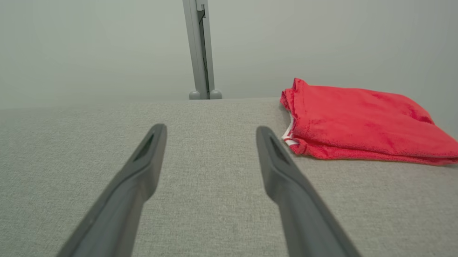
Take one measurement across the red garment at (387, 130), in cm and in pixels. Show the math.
Actual span ≈ 20.0 cm
Edges: (292, 115), (457, 142)
Span in the image = sqrt((457 - 292)^2 + (142 - 115)^2) = 167 px
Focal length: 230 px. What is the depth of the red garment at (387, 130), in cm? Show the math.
Depth = focal length * actual span / span in the image = 230 * 20.0 / 167 = 27.5 cm
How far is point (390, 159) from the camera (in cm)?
26.8
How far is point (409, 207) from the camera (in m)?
0.219
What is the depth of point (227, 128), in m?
0.350
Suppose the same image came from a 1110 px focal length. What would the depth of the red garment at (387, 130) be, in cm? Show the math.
Depth = focal length * actual span / span in the image = 1110 * 20.0 / 167 = 132.9 cm
